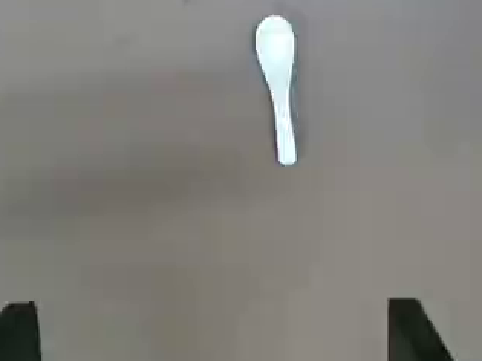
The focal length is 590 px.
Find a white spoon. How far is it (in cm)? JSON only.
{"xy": [274, 32], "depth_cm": 55.9}
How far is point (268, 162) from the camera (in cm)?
59.3
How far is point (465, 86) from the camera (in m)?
0.575
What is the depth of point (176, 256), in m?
0.613
